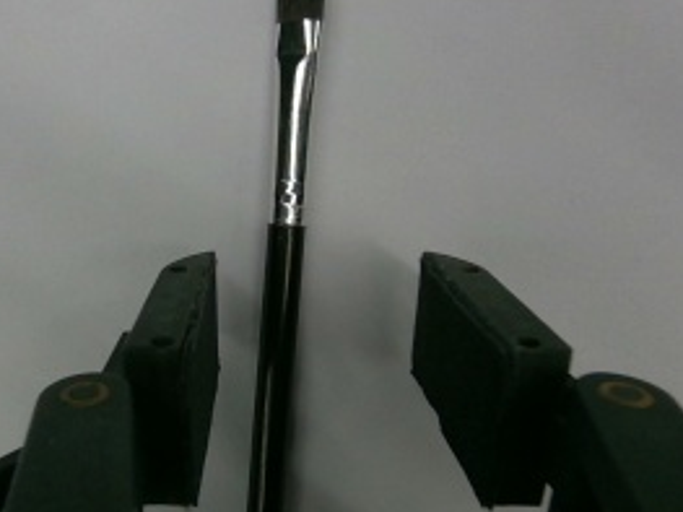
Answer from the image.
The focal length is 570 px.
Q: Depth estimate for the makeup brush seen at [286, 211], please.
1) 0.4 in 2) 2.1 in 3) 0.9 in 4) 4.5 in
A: 4)
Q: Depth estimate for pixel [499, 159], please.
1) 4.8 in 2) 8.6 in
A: 1)
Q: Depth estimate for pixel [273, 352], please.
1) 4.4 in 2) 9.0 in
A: 1)
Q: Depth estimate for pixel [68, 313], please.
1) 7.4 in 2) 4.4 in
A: 2)
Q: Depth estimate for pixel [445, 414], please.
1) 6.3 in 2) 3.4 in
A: 2)
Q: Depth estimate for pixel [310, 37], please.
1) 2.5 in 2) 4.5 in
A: 2)
